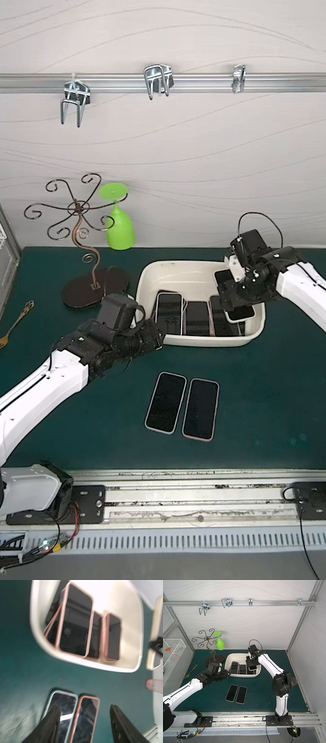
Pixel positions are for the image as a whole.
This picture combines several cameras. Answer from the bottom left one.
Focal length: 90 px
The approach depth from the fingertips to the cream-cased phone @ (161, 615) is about 147 millimetres.
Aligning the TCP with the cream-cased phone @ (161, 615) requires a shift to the right.
